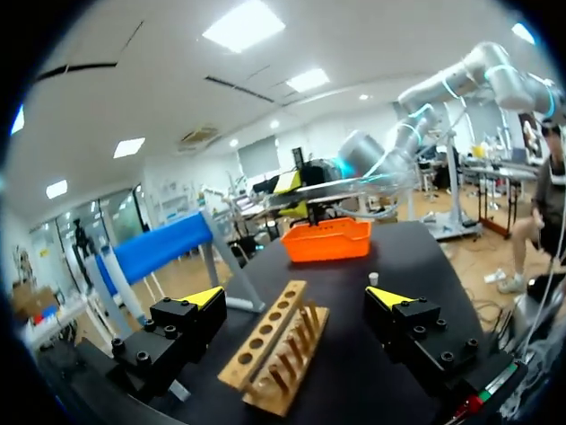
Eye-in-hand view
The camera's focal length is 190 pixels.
(1) Let me know the depth of pixel <308, 251>.
Solution: 0.60 meters
(2) Let me know the depth of pixel <296, 305>.
Solution: 0.30 meters
(3) Can you tell how far pixel <239, 128> is from the camera?
Solution: 4.24 meters
(4) Tell me the distance from the viewpoint to pixel <231, 246>.
Solution: 1.40 meters
(5) Along the viewing direction, how far away is pixel <274, 329>?
Solution: 0.24 meters
(6) How long would a straight line from pixel <239, 128> to pixel <308, 251> be?
Solution: 4.39 meters
